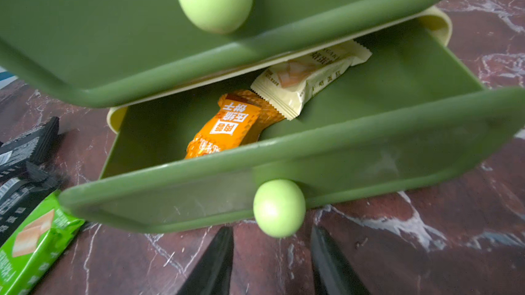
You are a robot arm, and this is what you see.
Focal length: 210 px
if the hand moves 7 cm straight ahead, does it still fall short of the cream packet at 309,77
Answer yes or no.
yes
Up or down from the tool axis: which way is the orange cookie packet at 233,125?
up
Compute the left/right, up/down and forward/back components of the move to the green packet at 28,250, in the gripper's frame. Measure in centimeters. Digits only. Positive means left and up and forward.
(17.3, -5.6, 2.9)
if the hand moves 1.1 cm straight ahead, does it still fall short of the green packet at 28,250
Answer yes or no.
yes
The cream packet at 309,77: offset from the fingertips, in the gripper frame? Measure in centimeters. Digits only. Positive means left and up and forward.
(-2.7, 4.5, 8.6)
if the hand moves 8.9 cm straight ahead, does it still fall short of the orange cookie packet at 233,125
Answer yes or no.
no
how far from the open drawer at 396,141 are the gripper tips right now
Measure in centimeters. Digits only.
6.5
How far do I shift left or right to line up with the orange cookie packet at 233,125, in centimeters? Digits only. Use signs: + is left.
2.6
